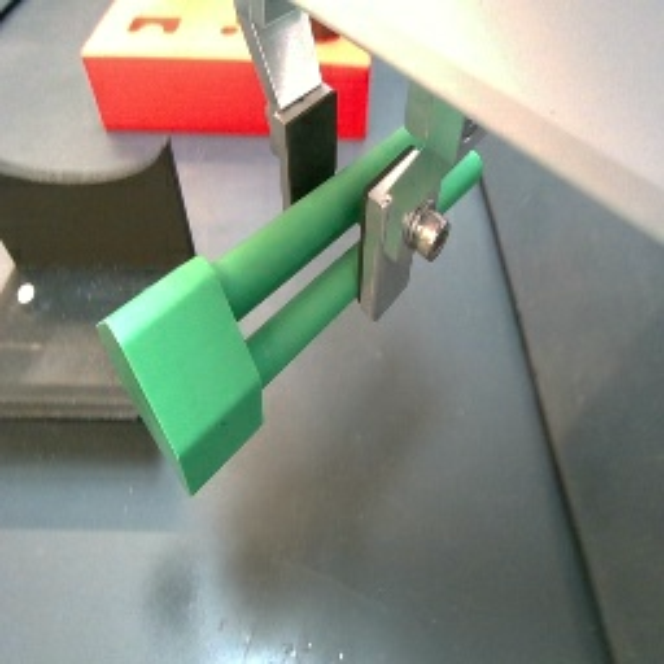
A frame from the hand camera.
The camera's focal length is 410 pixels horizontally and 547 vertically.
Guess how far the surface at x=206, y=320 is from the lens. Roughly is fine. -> approx. 10 centimeters
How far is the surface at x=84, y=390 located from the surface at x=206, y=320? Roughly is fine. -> approx. 16 centimeters
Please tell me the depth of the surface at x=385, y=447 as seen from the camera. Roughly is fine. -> approx. 21 centimeters
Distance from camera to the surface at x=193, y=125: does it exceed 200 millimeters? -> yes
